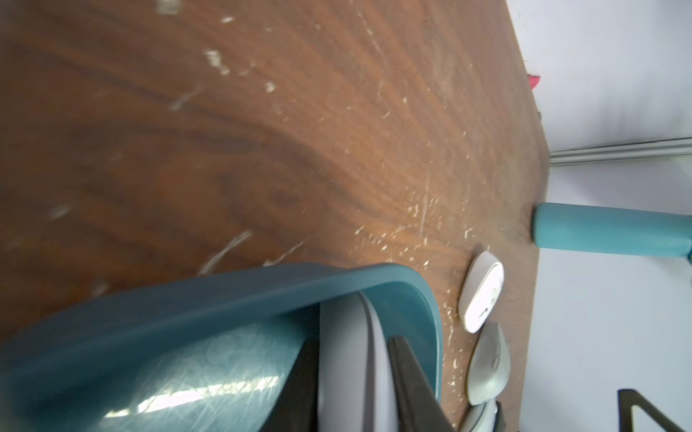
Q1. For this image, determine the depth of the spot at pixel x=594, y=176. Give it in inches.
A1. 24.9

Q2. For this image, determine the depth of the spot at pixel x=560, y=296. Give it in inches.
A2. 23.6

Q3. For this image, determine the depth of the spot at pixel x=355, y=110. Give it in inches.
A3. 6.2

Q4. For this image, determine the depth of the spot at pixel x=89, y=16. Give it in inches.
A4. 3.0

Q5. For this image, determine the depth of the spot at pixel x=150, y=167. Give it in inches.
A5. 3.5

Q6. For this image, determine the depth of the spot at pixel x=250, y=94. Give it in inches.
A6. 4.4

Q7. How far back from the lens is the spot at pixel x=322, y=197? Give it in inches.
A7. 5.6

